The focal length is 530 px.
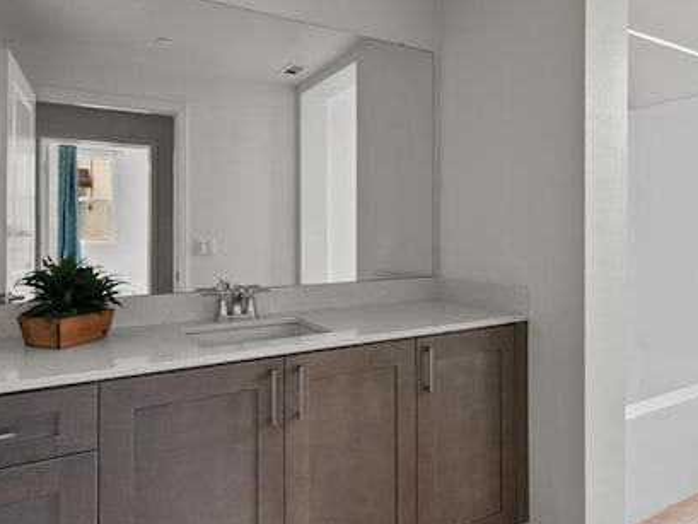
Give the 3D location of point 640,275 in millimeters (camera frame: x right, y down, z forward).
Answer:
(1772, 80, 3100)

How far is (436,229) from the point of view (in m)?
2.45

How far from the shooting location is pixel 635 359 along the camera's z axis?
10.2 ft

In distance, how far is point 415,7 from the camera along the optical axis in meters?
2.35

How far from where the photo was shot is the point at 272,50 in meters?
2.08

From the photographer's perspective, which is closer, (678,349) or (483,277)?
(483,277)

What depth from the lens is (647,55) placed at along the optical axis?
2.97 meters

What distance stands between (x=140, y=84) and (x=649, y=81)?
2.78 meters

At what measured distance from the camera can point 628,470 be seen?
2.01 m

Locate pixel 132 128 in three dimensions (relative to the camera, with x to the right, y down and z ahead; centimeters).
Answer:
(-76, -47, 187)

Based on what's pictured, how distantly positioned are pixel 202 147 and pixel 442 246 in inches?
44.9

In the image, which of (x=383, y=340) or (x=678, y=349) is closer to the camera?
(x=383, y=340)

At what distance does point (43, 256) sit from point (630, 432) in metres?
2.17

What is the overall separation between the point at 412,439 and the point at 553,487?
0.58 m

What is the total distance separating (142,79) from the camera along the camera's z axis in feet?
6.15

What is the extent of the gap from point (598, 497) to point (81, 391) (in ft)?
5.35

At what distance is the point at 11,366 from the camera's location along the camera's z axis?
1331mm

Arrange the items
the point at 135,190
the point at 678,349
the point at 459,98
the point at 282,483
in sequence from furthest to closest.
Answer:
the point at 678,349 > the point at 459,98 > the point at 135,190 > the point at 282,483

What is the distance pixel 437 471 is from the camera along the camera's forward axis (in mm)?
1788

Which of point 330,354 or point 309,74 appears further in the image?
point 309,74

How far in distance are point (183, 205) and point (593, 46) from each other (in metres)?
1.54

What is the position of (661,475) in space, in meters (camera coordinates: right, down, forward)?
(1.28, 0.87, 2.12)

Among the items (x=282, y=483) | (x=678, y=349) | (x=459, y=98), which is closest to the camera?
(x=282, y=483)
